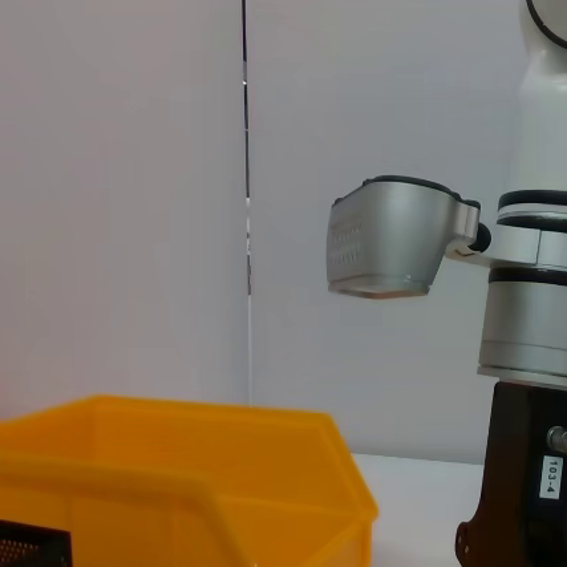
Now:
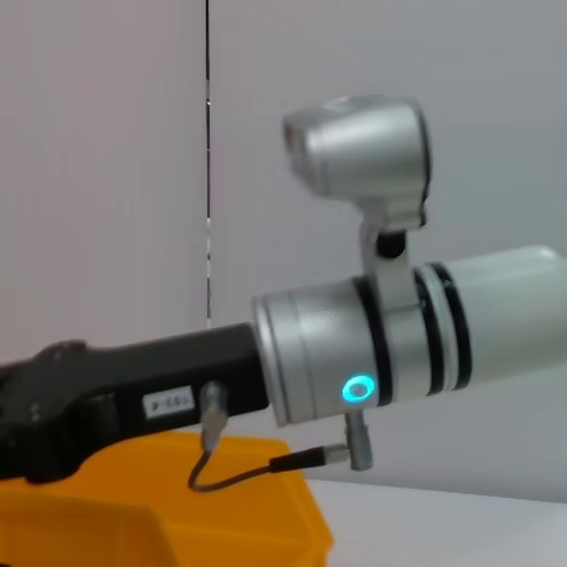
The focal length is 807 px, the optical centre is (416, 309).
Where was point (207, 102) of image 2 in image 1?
[244, 83]
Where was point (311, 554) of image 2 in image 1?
[357, 524]
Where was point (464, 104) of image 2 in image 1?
[501, 77]
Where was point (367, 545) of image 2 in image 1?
[409, 517]
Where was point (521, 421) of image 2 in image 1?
hidden
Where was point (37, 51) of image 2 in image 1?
[79, 33]
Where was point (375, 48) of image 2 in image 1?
[410, 22]
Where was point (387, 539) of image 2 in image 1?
[429, 512]
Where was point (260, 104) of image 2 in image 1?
[297, 82]
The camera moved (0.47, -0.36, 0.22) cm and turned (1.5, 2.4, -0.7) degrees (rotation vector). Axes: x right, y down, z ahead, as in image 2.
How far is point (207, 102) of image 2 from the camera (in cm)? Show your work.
In image 1: (244, 83)
Lens distortion: small
Corrected for the turn = (244, 83) rotated by (-1.5, -2.4, 0.7) degrees = (212, 101)
Shift in x = 212 - 207 = 5 px, too small to triangulate
Depth ≈ 88.2 cm
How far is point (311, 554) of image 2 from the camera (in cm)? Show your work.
In image 1: (357, 524)
Lens distortion: small
Corrected for the turn = (357, 524) rotated by (-1.5, -2.4, 0.7) degrees = (320, 547)
Shift in x = 320 - 311 = 9 px, too small to triangulate
Depth ≈ 48.6 cm
